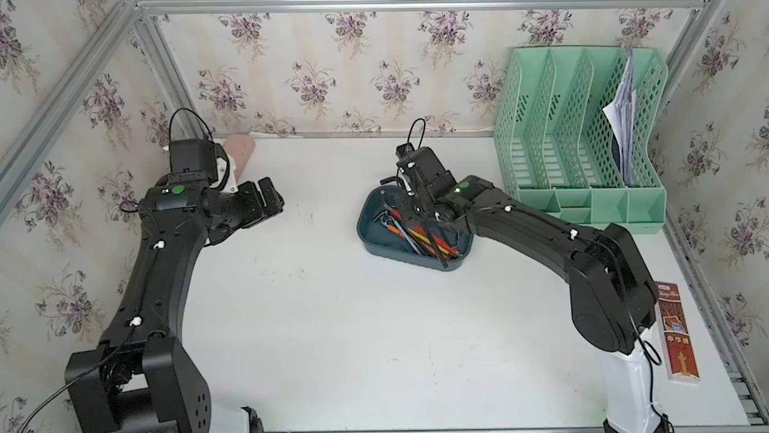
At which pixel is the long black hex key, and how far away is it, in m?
(403, 230), 1.016 m
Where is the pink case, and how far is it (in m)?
(239, 145), 1.177 m
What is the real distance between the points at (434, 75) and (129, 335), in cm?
88.8
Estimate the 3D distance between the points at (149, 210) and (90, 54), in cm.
44.4
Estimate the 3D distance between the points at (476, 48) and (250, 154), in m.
0.625
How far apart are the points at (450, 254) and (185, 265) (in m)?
0.588
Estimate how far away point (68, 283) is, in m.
0.796
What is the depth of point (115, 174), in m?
0.930
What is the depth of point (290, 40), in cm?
106.4
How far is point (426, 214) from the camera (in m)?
0.718
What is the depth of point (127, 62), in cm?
99.4
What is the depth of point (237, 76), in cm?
113.1
